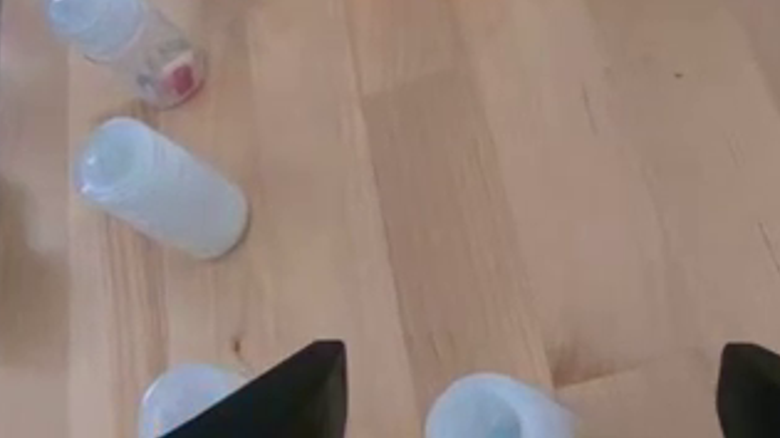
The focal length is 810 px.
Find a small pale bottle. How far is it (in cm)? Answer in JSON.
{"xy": [105, 16], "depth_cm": 30.1}
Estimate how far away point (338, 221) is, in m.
0.30
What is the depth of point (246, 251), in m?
0.31
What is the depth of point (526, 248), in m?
0.28
